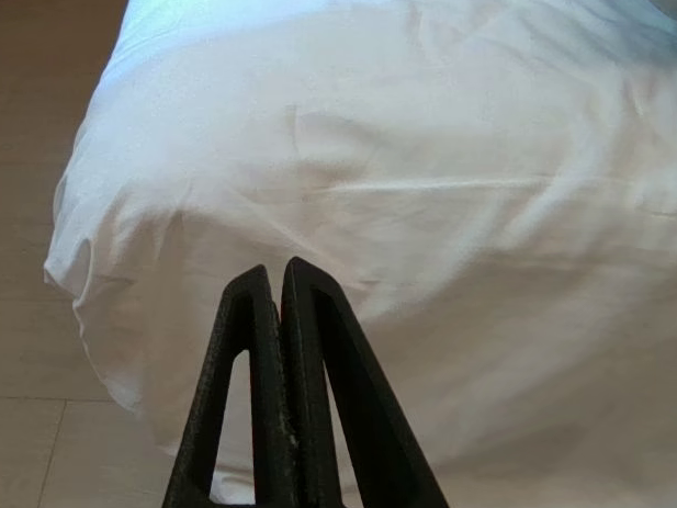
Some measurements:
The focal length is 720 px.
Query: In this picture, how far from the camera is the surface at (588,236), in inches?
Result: Roughly 15.5 in
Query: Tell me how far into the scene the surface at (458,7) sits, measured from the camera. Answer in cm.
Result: Roughly 49.3 cm
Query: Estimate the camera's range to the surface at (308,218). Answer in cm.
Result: Roughly 38.5 cm
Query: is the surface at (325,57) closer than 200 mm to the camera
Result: No
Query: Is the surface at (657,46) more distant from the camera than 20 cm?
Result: Yes
